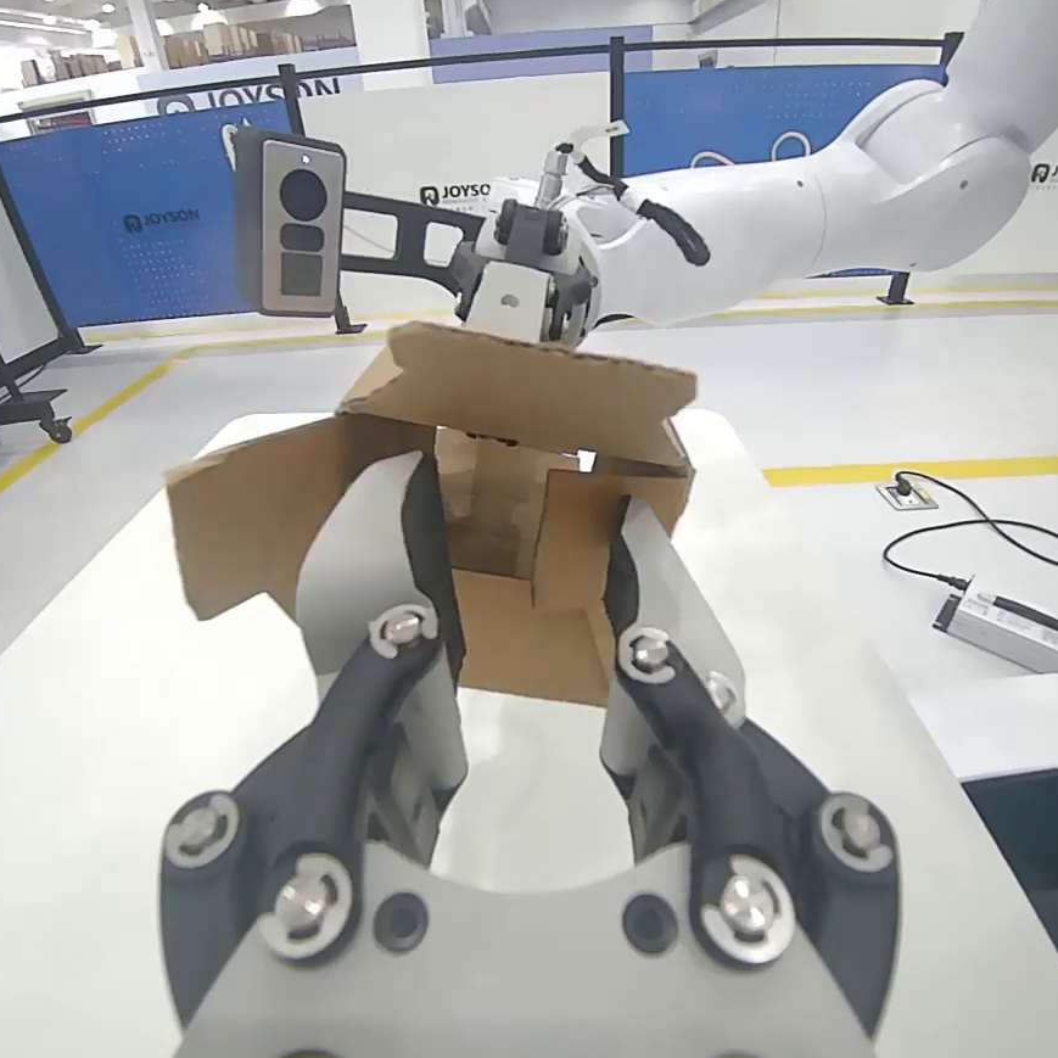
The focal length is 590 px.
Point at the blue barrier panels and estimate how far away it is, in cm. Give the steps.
Pixel: (95, 227)
Edge pixels: (139, 120), (168, 317)
Apparent span = √((168 - 139)² + (317 - 120)²) = 199 px
Real span ≈ 92.2 cm
Depth = focal length × real span / apparent span = 590 × 92.2 / 199 = 273.4 cm
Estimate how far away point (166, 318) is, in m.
3.077
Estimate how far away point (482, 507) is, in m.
0.150
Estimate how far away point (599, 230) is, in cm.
33.1
